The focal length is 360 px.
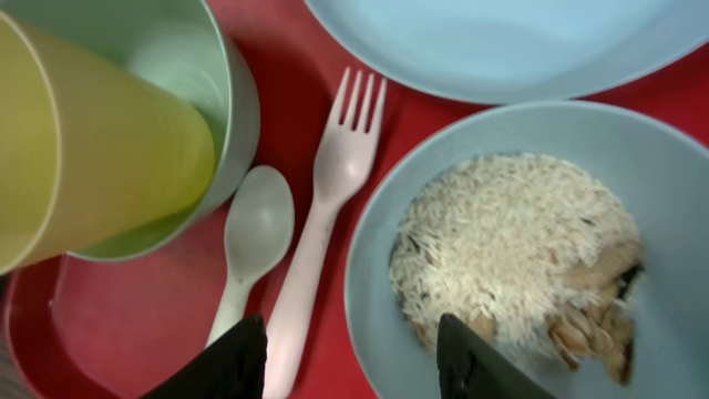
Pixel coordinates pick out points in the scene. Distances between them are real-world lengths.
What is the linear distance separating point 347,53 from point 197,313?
0.149 m

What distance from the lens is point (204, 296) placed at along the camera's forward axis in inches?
7.29

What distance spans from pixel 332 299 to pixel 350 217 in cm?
4.0

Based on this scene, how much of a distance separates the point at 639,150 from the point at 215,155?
0.164 m

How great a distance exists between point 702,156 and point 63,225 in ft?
0.563

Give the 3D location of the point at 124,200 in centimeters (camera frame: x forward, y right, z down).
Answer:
(11.1, -7.0, 0.1)

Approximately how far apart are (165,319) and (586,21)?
0.783ft

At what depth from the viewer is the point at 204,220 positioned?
0.182 meters

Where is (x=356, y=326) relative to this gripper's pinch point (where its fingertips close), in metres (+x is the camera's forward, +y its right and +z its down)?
(0.031, 0.002, 0.010)

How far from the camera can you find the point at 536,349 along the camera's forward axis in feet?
0.478

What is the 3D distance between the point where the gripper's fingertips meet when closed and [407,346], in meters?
0.060

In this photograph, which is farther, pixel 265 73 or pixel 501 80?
pixel 265 73

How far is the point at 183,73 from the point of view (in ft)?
0.570

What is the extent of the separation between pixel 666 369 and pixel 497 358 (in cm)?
9.5

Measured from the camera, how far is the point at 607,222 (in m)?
0.134

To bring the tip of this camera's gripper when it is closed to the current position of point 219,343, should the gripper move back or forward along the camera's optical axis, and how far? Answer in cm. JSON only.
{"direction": "back", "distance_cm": 2.1}

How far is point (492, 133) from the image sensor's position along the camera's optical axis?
119mm

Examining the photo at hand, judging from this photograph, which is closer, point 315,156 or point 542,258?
point 542,258

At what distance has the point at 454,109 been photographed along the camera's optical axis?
0.152 m

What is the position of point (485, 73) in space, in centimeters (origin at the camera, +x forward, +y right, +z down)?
(14.5, 5.4, -5.0)

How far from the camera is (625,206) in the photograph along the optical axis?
0.430ft

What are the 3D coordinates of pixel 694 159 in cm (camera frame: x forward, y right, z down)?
(9.7, 9.3, -1.1)

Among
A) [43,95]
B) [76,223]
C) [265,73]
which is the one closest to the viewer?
[76,223]

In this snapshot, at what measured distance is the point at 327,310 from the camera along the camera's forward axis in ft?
0.562

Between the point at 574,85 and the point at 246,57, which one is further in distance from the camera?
the point at 246,57

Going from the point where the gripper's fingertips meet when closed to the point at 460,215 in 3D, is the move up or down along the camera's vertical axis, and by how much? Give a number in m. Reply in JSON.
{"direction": "up", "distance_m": 0.028}

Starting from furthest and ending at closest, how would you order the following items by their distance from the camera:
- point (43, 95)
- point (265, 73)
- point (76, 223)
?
point (265, 73) > point (43, 95) > point (76, 223)
